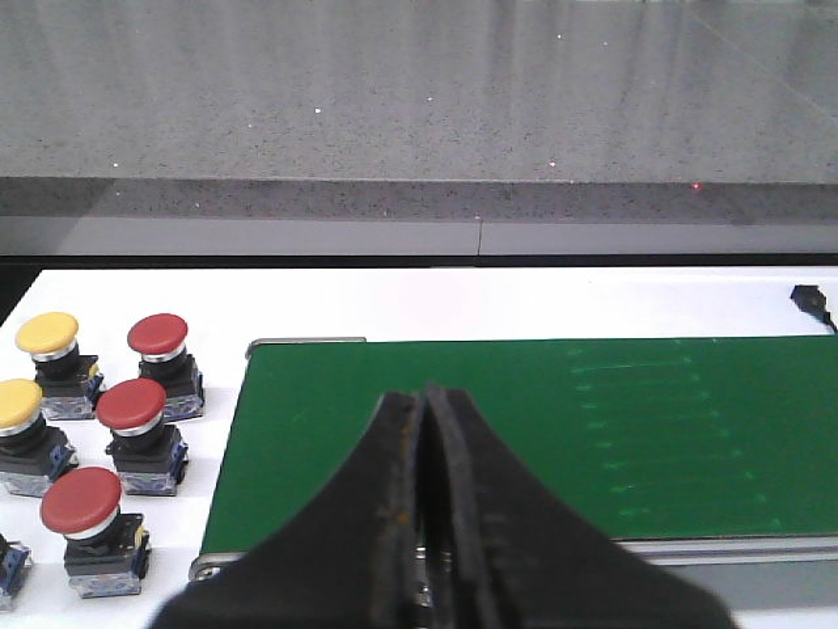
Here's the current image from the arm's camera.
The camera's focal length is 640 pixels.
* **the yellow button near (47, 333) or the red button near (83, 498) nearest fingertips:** The red button.
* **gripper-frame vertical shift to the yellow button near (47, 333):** Down 10.7 cm.
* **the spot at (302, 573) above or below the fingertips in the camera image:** Below.
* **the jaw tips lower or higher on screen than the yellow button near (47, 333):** Lower.
